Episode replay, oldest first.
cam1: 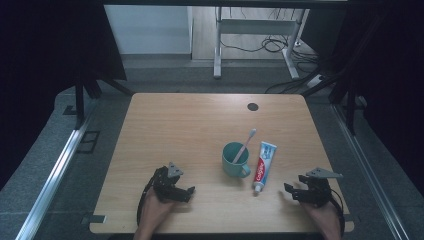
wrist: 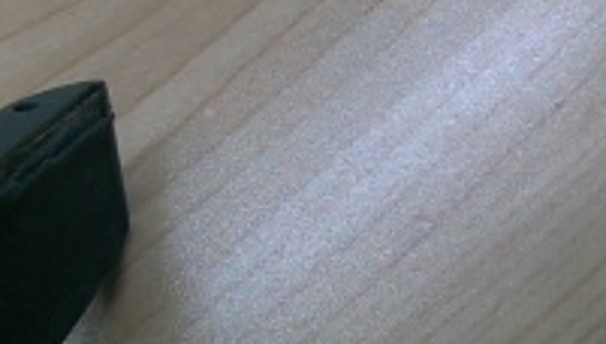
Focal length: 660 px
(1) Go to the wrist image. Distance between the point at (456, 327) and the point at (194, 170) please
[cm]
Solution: 4.6cm
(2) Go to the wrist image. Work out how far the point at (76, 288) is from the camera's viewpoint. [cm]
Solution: 8.2cm
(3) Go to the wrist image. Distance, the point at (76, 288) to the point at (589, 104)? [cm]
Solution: 7.8cm
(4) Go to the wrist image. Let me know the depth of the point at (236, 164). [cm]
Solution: 10.3cm
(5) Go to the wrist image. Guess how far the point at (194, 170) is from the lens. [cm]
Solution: 10.4cm
